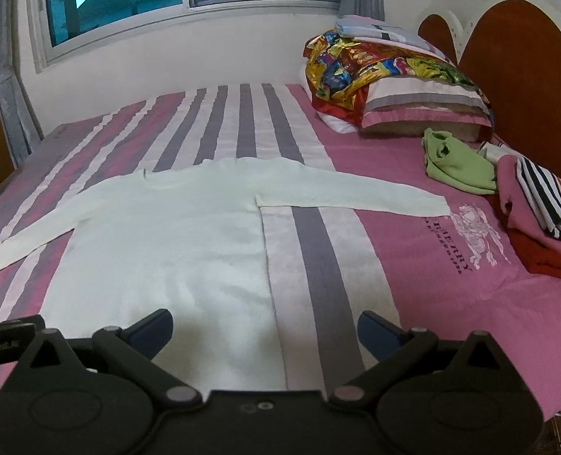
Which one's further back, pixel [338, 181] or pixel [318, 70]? pixel [318, 70]
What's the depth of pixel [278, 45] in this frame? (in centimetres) 114.0cm
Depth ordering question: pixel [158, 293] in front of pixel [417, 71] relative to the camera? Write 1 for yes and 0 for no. 1
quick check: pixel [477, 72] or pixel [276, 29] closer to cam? pixel [477, 72]
